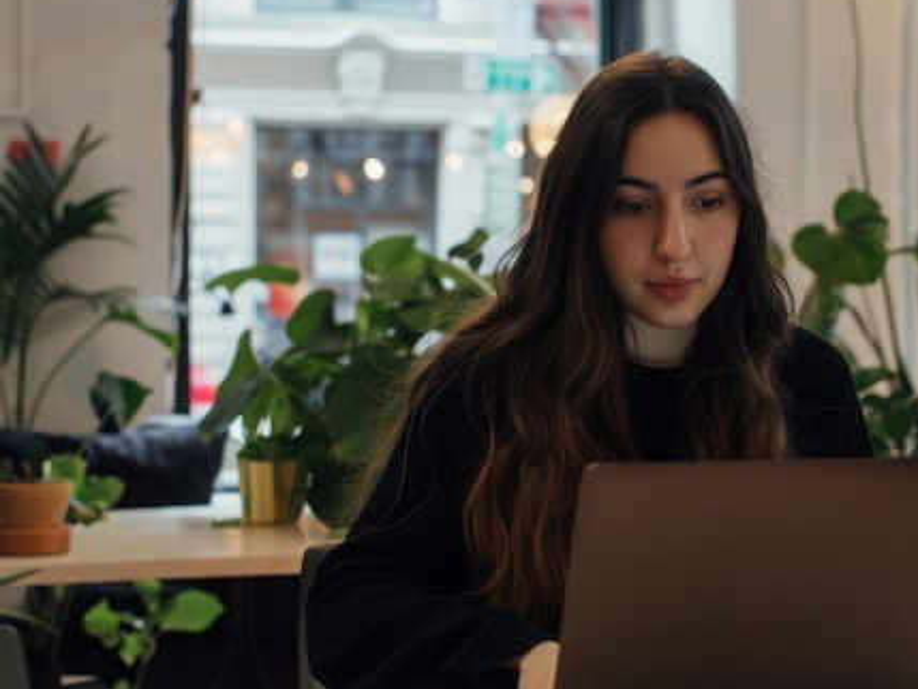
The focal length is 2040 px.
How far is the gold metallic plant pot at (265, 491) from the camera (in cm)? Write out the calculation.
Edge pixels: (268, 459), (268, 525)
Real span ~ 13.4 cm
Span in the image = 525 - 459 = 66 px
Distance = focal length * real span / span in the image = 2040 * 13.4 / 66 = 414.2 cm
